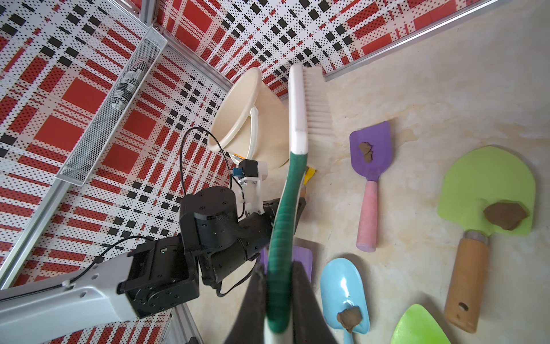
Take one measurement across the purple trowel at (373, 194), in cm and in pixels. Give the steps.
Physical size ~ 18.3 cm
Edges: (369, 126), (376, 237)
Size in pixels = sqrt((376 - 369)**2 + (237 - 126)**2) = 111 px
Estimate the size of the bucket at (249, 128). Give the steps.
Physical size ~ 24.8 cm
Edges: (229, 92), (281, 165)
Size in pixels = sqrt((281 - 229)**2 + (165 - 92)**2) = 90 px
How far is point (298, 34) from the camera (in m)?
0.521
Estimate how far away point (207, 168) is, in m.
0.759
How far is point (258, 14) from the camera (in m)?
0.501
